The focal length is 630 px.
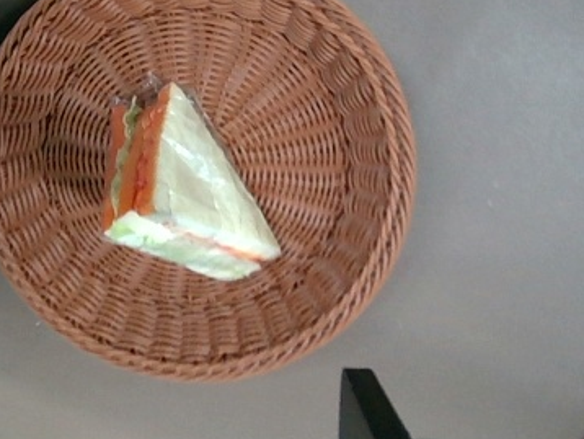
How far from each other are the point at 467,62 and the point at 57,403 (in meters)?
0.415

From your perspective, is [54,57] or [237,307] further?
[237,307]

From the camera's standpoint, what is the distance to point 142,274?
468 millimetres

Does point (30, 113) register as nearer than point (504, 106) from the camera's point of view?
Yes

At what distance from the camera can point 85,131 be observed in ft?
1.419

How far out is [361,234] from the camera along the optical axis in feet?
1.442

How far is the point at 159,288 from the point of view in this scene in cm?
47.2

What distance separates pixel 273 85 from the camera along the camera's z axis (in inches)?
16.71

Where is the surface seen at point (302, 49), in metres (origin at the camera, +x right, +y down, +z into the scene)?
(0.007, -0.114, 0.421)

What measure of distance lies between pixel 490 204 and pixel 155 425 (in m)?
0.317

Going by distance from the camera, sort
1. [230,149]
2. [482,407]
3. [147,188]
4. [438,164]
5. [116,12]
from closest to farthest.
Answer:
1. [147,188]
2. [116,12]
3. [230,149]
4. [438,164]
5. [482,407]

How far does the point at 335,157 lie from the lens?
0.445m

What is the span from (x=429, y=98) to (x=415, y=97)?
0.010m

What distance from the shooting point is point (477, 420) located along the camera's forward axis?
532mm

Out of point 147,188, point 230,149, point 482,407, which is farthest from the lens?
point 482,407

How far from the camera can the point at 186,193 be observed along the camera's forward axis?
1.172 feet

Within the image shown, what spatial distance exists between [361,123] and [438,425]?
0.857 feet

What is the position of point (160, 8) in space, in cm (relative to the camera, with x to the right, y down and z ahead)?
(-8.8, -14.1, 40.7)

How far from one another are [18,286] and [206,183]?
6.29 inches

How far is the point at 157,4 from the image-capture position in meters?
0.402

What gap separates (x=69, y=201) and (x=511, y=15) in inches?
13.08

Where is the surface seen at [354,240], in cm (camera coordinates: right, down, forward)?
(4.1, 1.4, 44.4)
